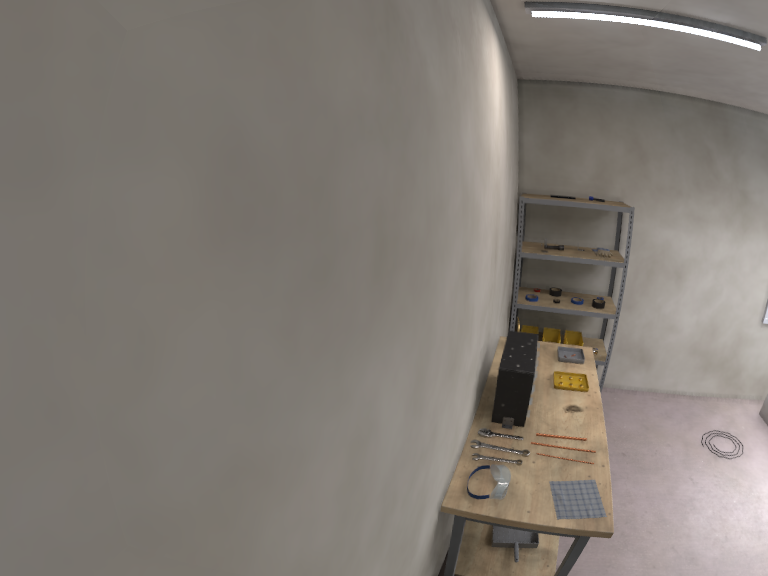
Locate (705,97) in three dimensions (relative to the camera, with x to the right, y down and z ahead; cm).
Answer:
(266.5, -157.9, 207.1)

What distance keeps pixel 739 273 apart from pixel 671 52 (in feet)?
7.326

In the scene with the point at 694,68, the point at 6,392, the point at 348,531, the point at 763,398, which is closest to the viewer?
the point at 6,392

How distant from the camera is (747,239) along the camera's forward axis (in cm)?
228.2

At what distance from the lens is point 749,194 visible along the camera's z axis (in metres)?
2.168

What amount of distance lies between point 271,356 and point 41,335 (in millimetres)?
190

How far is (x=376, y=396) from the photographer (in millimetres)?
527

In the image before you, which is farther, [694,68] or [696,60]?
[694,68]

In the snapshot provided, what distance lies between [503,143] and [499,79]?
1.117ft

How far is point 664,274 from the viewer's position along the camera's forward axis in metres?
2.739

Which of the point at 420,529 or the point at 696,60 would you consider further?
the point at 696,60

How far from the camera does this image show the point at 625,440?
2.508 m

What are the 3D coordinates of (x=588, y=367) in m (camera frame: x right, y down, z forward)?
(1.231, 0.479, 2.032)

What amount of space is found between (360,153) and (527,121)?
302.7cm

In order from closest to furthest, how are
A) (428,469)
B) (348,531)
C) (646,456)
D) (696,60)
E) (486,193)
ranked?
(348,531) → (428,469) → (486,193) → (696,60) → (646,456)

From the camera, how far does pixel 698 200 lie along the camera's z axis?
242.3cm

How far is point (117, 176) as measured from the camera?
0.159 metres

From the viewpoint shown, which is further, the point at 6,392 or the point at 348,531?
the point at 348,531

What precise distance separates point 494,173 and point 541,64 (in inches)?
58.52

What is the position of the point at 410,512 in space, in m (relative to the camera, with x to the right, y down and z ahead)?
(0.065, 0.548, 0.818)

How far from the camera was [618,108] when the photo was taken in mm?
2502

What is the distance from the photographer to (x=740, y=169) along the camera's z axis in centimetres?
215.0

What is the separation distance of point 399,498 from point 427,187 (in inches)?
24.33
